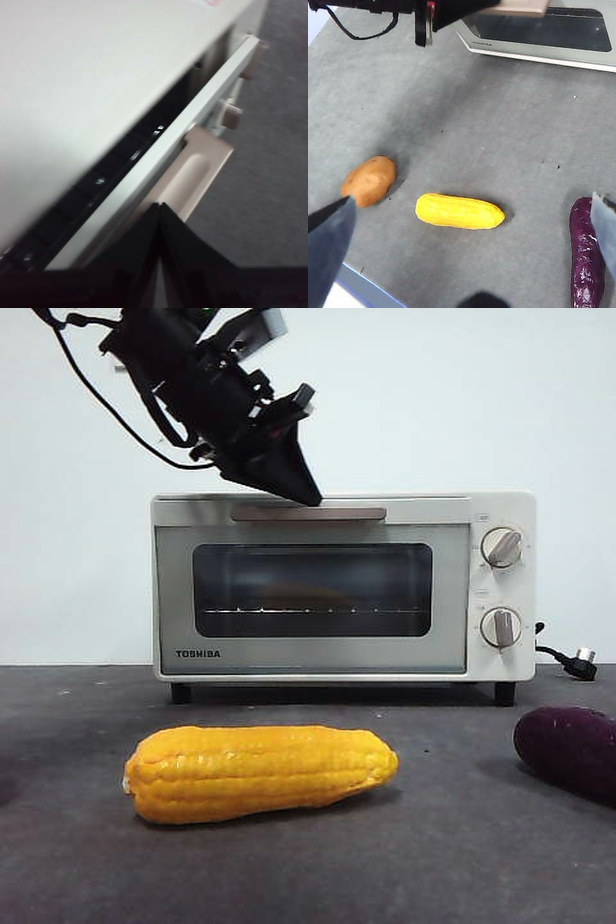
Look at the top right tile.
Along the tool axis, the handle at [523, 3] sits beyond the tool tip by 29.4 cm.
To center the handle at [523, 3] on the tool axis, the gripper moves 5.0 cm to the right and 7.3 cm up.
